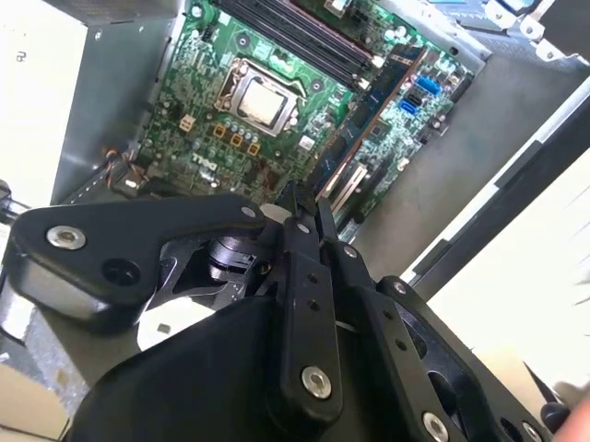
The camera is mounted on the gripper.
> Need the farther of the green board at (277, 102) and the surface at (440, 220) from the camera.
The green board at (277, 102).
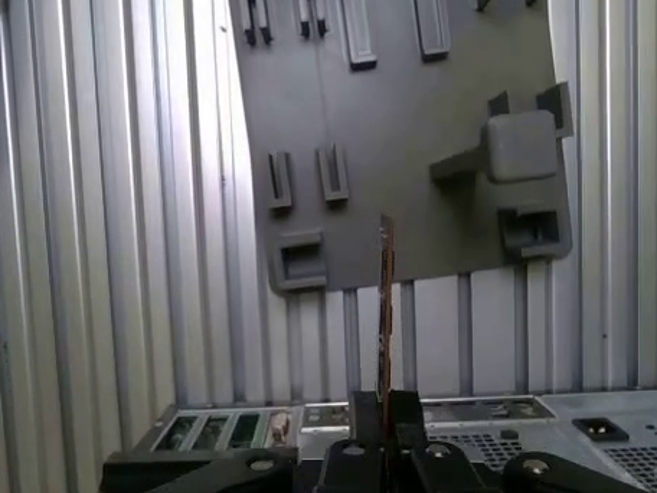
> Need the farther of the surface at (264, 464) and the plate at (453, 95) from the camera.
The plate at (453, 95).
